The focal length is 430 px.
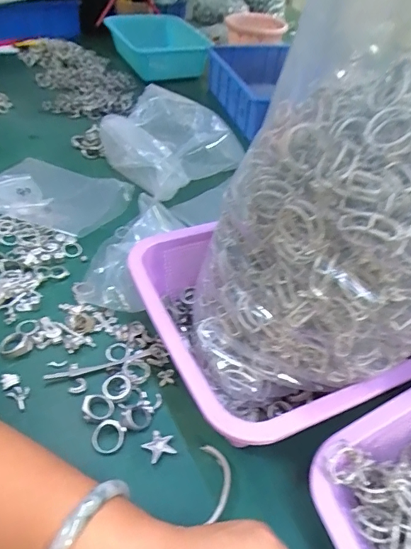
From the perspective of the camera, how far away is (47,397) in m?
0.36

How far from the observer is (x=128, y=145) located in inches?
24.82

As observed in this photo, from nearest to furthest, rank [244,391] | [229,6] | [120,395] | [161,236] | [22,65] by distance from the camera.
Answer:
[244,391]
[120,395]
[161,236]
[22,65]
[229,6]

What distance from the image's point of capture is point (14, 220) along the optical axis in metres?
0.52

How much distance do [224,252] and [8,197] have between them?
1.153 feet

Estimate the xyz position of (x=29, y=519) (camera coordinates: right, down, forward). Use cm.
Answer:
(-10.2, 14.2, 24.9)

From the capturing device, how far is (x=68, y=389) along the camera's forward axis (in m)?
0.37

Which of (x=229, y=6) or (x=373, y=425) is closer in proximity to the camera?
(x=373, y=425)

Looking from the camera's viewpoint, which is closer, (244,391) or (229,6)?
(244,391)

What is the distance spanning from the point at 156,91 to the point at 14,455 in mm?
549

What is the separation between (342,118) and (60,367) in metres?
0.31

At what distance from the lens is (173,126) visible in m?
0.67

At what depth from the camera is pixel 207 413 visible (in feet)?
0.94

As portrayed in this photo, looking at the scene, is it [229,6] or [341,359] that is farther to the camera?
[229,6]

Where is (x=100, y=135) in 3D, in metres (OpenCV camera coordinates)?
(-0.161, -0.213, 0.654)

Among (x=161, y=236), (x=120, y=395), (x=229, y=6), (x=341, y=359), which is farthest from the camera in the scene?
(x=229, y=6)

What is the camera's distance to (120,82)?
36.21 inches

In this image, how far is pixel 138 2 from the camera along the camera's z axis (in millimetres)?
1167

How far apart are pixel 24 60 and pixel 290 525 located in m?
1.01

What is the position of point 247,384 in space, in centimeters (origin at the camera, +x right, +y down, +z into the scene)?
(3.2, 8.4, 32.7)

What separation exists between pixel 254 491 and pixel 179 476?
60 millimetres

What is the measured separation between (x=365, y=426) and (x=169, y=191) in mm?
385

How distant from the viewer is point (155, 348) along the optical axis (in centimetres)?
40.9
